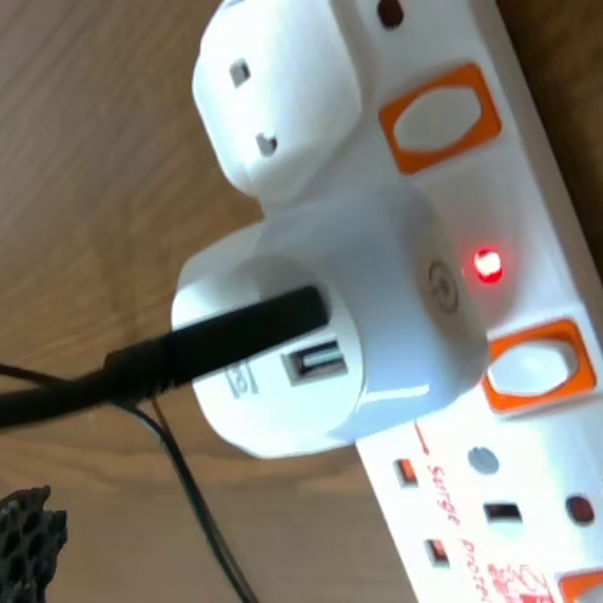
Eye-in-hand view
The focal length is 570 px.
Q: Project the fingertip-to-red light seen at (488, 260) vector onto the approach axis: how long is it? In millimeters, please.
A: around 37mm
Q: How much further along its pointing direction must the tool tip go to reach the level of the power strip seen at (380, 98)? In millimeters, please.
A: around 53mm
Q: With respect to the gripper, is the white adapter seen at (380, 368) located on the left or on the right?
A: right
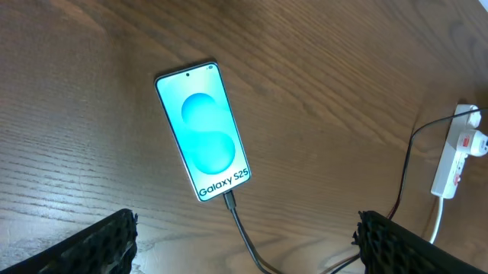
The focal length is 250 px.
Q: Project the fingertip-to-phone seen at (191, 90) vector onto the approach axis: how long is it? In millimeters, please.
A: around 181mm
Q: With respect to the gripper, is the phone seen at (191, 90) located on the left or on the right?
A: left
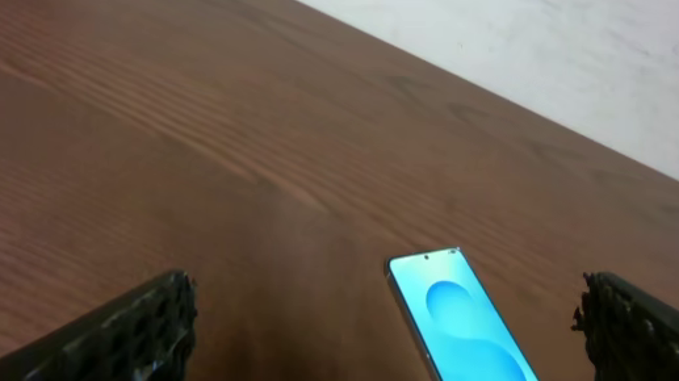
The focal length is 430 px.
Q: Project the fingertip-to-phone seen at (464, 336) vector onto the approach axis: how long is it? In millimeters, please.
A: around 122mm
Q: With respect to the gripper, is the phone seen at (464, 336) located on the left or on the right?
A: right
